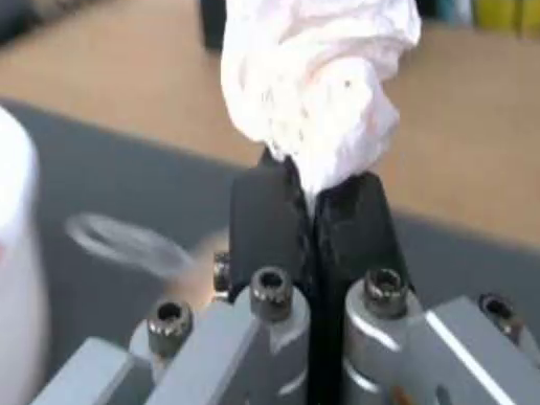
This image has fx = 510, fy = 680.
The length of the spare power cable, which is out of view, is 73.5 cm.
The surface at (x=518, y=118) — depth? -> 17.1 inches
What's the depth of the surface at (x=441, y=282) in this frame? -> 12.8 inches
Looking at this photo, what's the depth of the surface at (x=368, y=271)? -> 4.0 inches
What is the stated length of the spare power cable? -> The stated length of the spare power cable is 73.5 cm.
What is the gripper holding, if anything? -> The gripper is holding a crumpled, pale pinkish-white piece of thin material that resembles a tissue.
The crumpled tissue at (x=318, y=60) or the surface at (x=58, y=155): which one is nearer the camera? -> the crumpled tissue at (x=318, y=60)
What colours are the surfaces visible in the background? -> Dark grey and light brown.
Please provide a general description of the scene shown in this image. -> A robotic gripper with black fingers and metallic linkages is closed around a crumpled, pale pinkish-white piece of material. Behind it are a dark grey surface and a light brown surface, both out of focus. A white object is partly visible at the left edge, and a blurry, clear, ring-like item lies on the dark surface.
